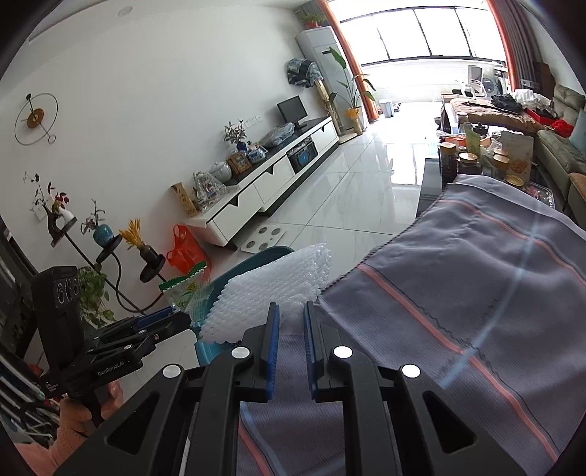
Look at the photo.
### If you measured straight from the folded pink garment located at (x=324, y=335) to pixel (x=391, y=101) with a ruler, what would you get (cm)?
I can't spot any folded pink garment.

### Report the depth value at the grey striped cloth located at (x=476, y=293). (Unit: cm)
Roughly 13.1cm from the viewpoint.

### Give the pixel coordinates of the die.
I can't answer that: there isn't a die in the photo.

